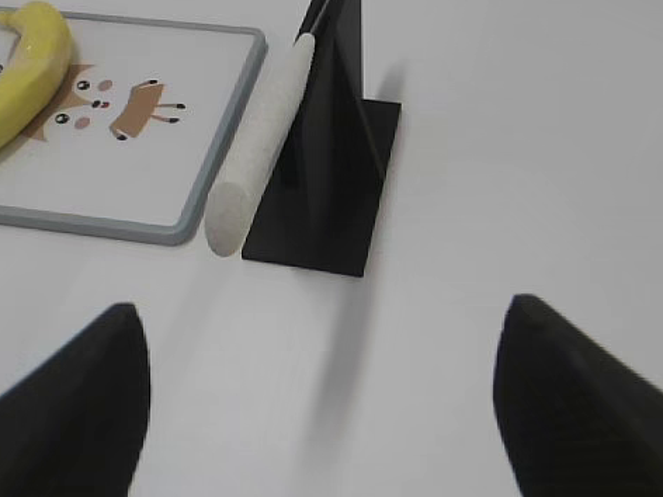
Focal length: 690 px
<question>Give me the range from the camera to pixel (538, 346). Round it.</question>
<answer>10 cm.</answer>
<question>quick q: pixel (172, 250) under 20 cm from the cam?</question>
<answer>No.</answer>
<question>Work out how far pixel (267, 288) is from the camera's viewpoint. Round it.</question>
<answer>42 cm.</answer>
<question>Would you say pixel (274, 353) or pixel (124, 332) is farther from the camera?</question>
<answer>Pixel (274, 353).</answer>
<question>What's the range from the camera to pixel (327, 150)? Round it.</question>
<answer>40 cm.</answer>
<question>What's the depth of pixel (134, 416) in this frame? Round it.</question>
<answer>11 cm.</answer>
<question>Give an estimate of the distance between pixel (327, 150) and pixel (134, 416). Round it.</question>
<answer>30 cm.</answer>
